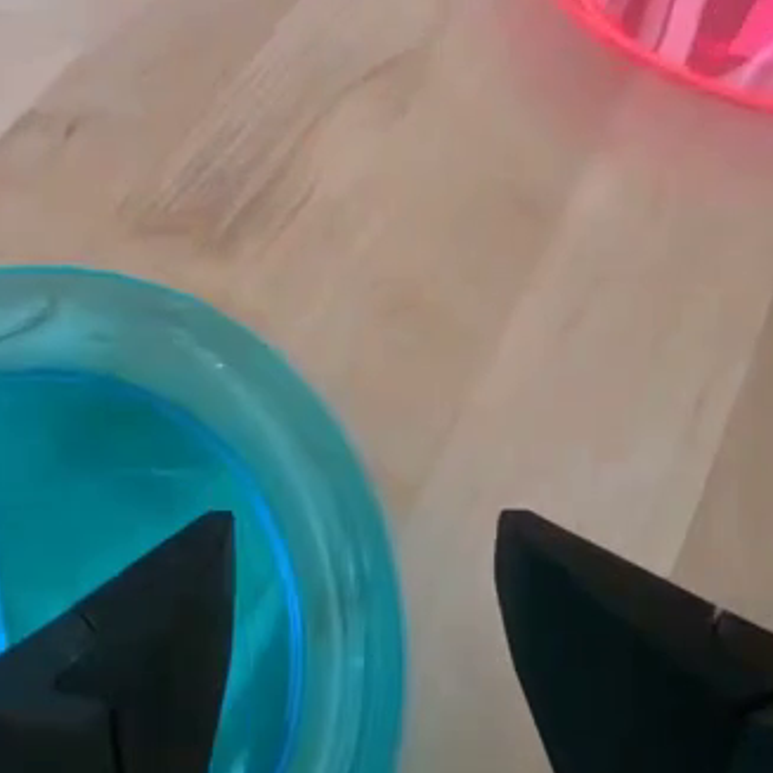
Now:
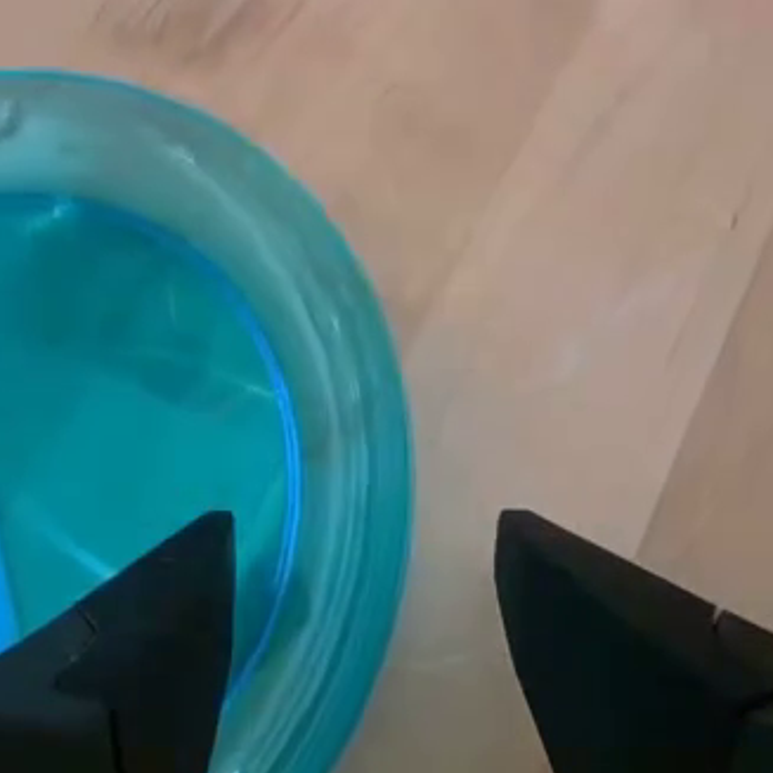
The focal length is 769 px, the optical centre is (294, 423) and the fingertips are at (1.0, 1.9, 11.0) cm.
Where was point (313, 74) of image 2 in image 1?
[313, 267]
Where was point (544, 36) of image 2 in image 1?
[522, 232]
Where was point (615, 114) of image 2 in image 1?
[589, 304]
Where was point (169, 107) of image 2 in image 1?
[182, 300]
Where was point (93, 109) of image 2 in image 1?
[115, 302]
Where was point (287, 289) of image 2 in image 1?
[290, 468]
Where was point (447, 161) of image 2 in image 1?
[435, 347]
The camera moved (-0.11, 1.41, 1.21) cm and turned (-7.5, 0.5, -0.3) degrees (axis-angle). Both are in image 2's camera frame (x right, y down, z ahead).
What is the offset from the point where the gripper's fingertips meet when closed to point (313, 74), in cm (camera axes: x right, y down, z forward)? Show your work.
Match in image 1: (313, 267)
Lens distortion: small
Corrected for the turn = (313, 267) rotated by (7.5, -0.5, 0.3) degrees = (308, 159)
Parallax in y = 159 - 74 = 85 px
Pixels from centre = 159 - 423 = -264 px
Depth = (focal length * move down - pixels from centre * move ahead) / parallax = (769 * 1.41 - (-264) * 1.21) / 85 = (1084.29 - (-319.44)) / 85 = 1403.73 / 85 = 16.5 cm
Right of the camera = (x - centre x) * depth / focal length = (313 - 294) * 16.5 / 769 = 0.4 cm
Down from the camera = (y - centre y) * depth / focal length = (74 - 423) * 16.5 / 769 = -7.5 cm
From the fingertips = (right, down, depth) - fingertips = (0.4, -7.5, 16.5) - (1.0, 1.9, 11.0) = (-0.6, -9.4, 5.5) cm
Between the fingers? no
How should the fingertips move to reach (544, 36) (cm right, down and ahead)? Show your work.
Match in image 1: (522, 232)
Lens distortion: small
Corrected for the turn = (522, 232) rotated by (7.5, -0.5, 0.3) degrees = (526, 123)
Parallax in y = 123 - 36 = 87 px
Pixels from centre = 123 - 423 = -300 px
Depth = (focal length * move down - pixels from centre * move ahead) / parallax = (769 * 1.41 - (-300) * 1.21) / 87 = (1084.29 - (-363)) / 87 = 1447.29 / 87 = 16.6 cm
Right of the camera: about 5.5 cm
Down from the camera: about -8.5 cm
From the fingertips = (right, down, depth) - fingertips = (5.5, -8.5, 16.6) - (1.0, 1.9, 11.0) = (4.5, -10.4, 5.6) cm
Between the fingers? no
